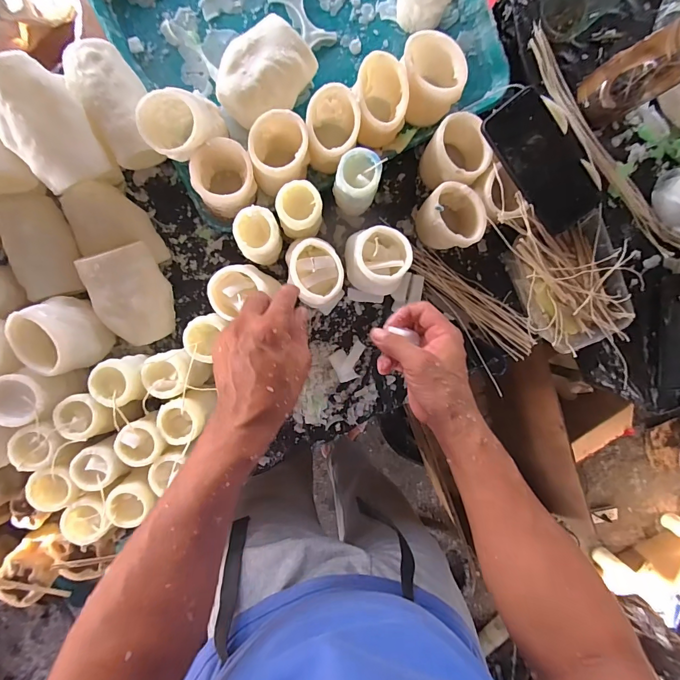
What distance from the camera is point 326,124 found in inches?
18.72

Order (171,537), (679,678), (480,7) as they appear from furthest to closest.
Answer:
(679,678) > (480,7) > (171,537)

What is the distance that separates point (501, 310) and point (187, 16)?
21.90 inches

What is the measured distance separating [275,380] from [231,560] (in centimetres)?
30.4

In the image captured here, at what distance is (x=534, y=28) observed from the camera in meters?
0.45

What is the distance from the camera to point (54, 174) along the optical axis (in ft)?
1.28

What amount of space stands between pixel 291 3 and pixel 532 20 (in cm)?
29.6

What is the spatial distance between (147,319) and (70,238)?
13.2 cm

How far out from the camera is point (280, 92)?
443 millimetres

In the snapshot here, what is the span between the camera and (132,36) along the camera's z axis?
1.508 feet

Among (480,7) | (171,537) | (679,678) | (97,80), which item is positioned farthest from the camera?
(679,678)

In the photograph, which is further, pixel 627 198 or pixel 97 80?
pixel 627 198

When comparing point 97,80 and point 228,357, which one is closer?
point 228,357

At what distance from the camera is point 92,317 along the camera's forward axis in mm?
455

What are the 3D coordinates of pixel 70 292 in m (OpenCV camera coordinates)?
(-0.336, -0.059, 0.466)

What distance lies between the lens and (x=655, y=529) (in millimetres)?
1378

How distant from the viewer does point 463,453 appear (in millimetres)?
361

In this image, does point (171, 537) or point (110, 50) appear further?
point (110, 50)

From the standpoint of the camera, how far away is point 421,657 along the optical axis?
0.862ft

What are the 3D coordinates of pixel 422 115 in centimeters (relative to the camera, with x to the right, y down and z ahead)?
(10.4, -28.5, 47.6)

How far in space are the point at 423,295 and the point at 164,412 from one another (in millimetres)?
367

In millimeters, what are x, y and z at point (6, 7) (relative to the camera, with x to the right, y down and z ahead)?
(-540, -539, 607)

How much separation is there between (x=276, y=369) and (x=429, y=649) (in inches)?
9.26
